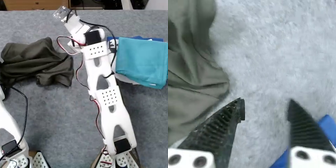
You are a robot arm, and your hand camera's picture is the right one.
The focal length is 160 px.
<question>Taking 8.6 centimetres as the threshold, is the olive shirt at pixel (175, 70) beyond it from the camera?
A: Yes
B: No</question>
<answer>A</answer>
<question>Can you see whether the surface at (174, 118) or the surface at (293, 46) is farther from the camera?
A: the surface at (174, 118)
B: the surface at (293, 46)</question>
<answer>B</answer>
<question>Say which is nearer to the lens: the surface at (317, 22) or the surface at (314, 151).
A: the surface at (317, 22)
B: the surface at (314, 151)</question>
<answer>B</answer>
<question>The surface at (180, 71) — depth?
A: 39.3 centimetres
B: 19.4 centimetres
C: 4.8 centimetres
D: 9.6 centimetres</question>
<answer>B</answer>
<question>Taking 10 centimetres as the threshold, is the surface at (208, 84) beyond it from the camera?
A: Yes
B: No</question>
<answer>A</answer>
<question>Find the distance between the surface at (255, 127) and the camera.
A: 21.6 centimetres
B: 98.8 centimetres
C: 46.2 centimetres</question>
<answer>A</answer>
